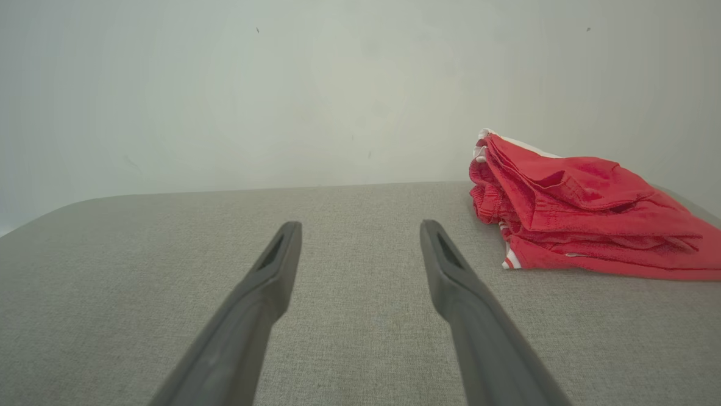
Could you estimate how far the surface at (207, 11) is from the camera, in cm? Answer in a sentence.
The picture puts the surface at (207, 11) at a depth of 50.9 cm.

Which one is closer to the lens, the surface at (461, 47) or the surface at (120, 86), in this image? Answer in a sentence.
Checking the surface at (461, 47) against the surface at (120, 86), the one with less depth is the surface at (461, 47).

Depth of the surface at (653, 228) from the viewer, in cm? Answer in a sentence.
The surface at (653, 228) sits 21.9 cm from the camera.

How far away does the surface at (611, 199) sit from the point where this was shot, in cm? Answer in a sentence.
In camera coordinates, the surface at (611, 199) has a depth of 22.9 cm.

